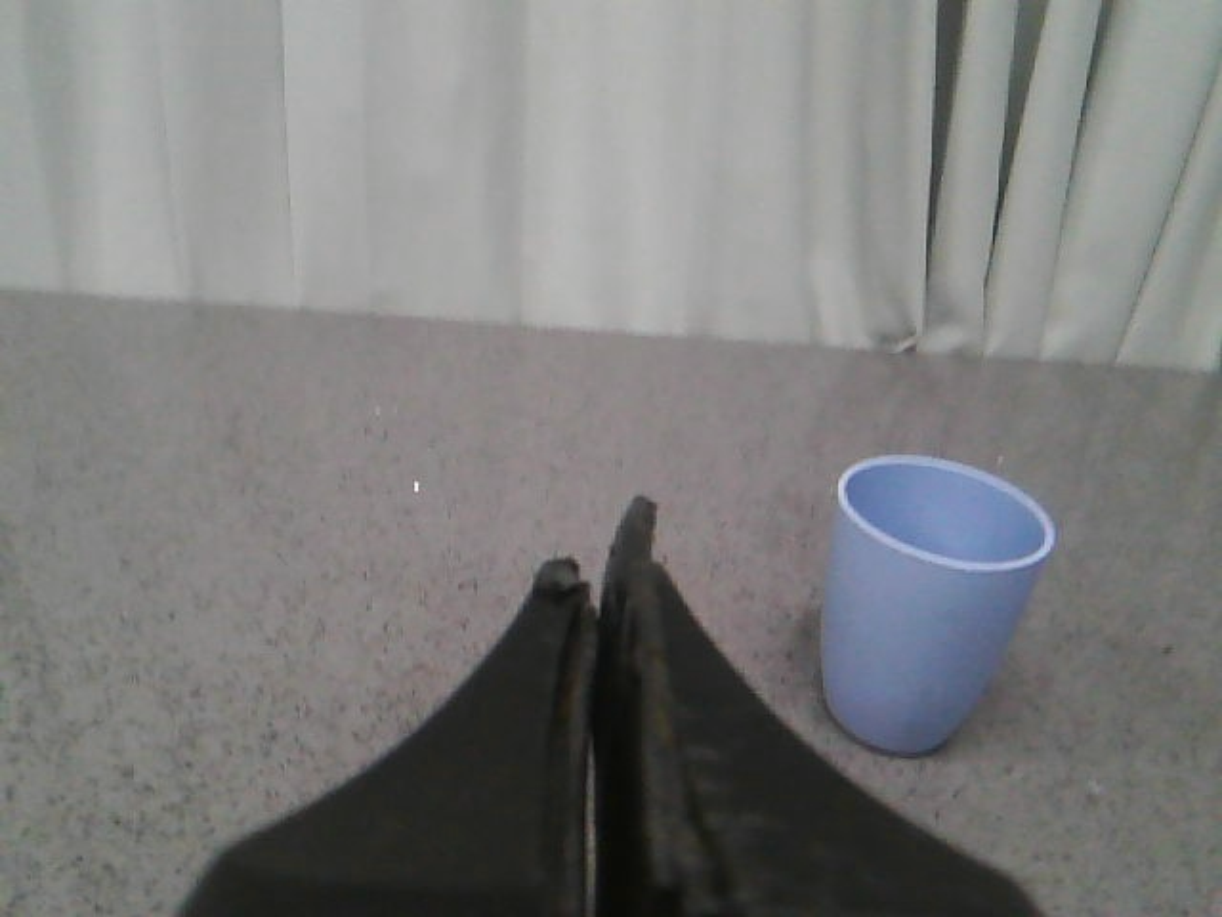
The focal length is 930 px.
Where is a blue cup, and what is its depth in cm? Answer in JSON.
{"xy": [923, 648], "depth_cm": 34.8}
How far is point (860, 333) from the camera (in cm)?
80.9
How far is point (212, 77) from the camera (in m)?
0.696
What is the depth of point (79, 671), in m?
0.393
